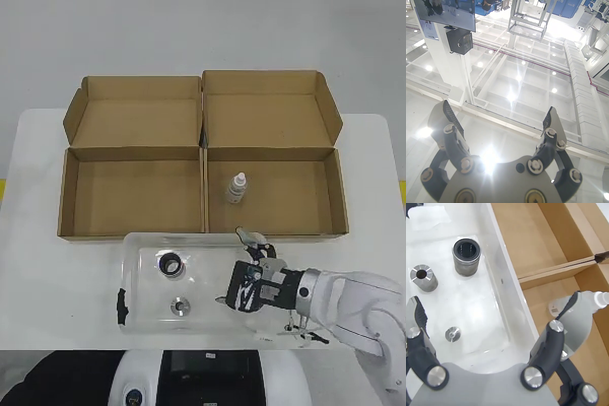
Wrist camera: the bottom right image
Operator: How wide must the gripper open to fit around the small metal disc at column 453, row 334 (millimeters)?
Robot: About 25 millimeters
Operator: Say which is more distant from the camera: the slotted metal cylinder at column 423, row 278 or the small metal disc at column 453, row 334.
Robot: The slotted metal cylinder
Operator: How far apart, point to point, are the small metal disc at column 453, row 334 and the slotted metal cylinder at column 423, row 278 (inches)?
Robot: About 4.6 inches
